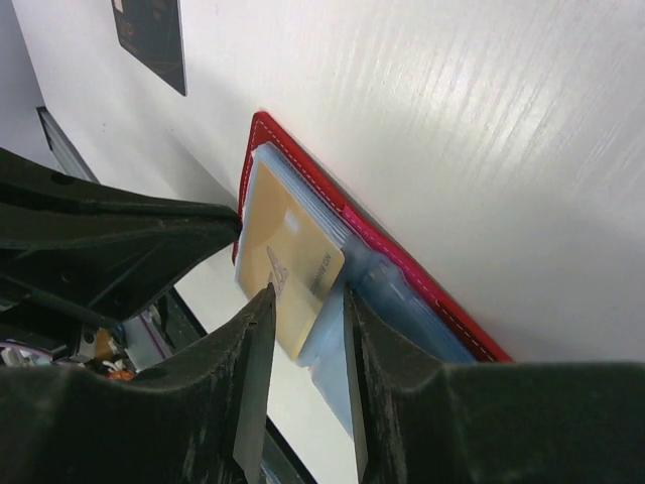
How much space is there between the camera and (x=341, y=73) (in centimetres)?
12.0

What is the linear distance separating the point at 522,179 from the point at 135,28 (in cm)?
22.4

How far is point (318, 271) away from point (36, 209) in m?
0.127

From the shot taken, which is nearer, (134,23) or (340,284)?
(340,284)

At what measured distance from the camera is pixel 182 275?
8.20 inches

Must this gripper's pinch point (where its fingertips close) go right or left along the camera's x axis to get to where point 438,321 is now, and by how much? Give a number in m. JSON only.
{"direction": "right", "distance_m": 0.041}

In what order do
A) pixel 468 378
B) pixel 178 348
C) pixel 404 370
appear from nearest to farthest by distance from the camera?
pixel 468 378 → pixel 404 370 → pixel 178 348

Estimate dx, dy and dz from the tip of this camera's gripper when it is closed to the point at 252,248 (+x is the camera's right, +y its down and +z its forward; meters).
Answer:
(-0.028, -0.018, 0.036)

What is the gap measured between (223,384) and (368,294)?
72 millimetres

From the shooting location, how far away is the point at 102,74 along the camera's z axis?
292mm

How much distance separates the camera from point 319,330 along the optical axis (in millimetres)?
165

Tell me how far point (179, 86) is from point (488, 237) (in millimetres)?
174

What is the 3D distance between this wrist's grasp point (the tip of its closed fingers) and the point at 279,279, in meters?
0.030

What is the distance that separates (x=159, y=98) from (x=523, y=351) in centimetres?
22.5

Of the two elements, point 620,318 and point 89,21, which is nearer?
point 620,318

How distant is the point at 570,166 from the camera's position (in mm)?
82

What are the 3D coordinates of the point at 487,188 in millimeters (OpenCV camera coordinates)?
(40, -14, 98)

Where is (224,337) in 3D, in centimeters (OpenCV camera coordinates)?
(-2.5, 2.3, 9.6)

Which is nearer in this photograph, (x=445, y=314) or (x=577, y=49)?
(x=577, y=49)

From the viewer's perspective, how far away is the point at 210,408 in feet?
0.217

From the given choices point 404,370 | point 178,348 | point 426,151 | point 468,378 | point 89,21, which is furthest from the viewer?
point 178,348

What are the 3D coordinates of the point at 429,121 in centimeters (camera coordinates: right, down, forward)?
(2.7, -3.2, 10.3)

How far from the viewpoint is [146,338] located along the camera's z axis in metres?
0.576

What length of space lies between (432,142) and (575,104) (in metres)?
0.035

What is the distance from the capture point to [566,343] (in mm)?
97

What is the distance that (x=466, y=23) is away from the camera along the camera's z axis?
3.44 inches

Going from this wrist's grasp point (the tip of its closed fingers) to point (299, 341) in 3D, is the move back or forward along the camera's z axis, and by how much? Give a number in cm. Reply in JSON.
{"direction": "forward", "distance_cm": 2.9}
